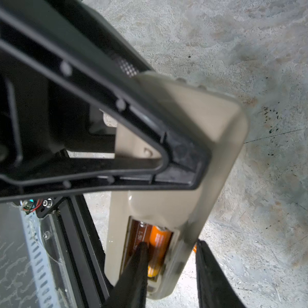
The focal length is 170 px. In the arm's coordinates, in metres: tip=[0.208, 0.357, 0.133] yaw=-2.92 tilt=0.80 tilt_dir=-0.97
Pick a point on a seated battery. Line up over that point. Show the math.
Seated battery: pixel (159, 240)
Where the gripper would land: (169, 250)
Offset right in the picture: about 0.000 m
Offset up in the picture: about 0.007 m
Picture right, in the arm's axes = (cos(yaw), sin(yaw)) = (cos(-2.92), sin(-2.92)) = (-0.976, -0.220)
Picture up, in the arm's axes = (-sin(yaw), cos(yaw)) = (0.220, -0.976)
Move = offset right * picture right + offset up * picture up = 0.000 * (-0.976, -0.220) + 0.007 * (0.220, -0.976) = (0.002, -0.007) m
Target = tip + move = (0.208, 0.357) + (0.002, -0.007) = (0.210, 0.350) m
Length of the move = sqrt(0.002^2 + (-0.007)^2) = 0.007 m
Lined up before the move (within 0.02 m)? 0.007 < 0.02, so yes
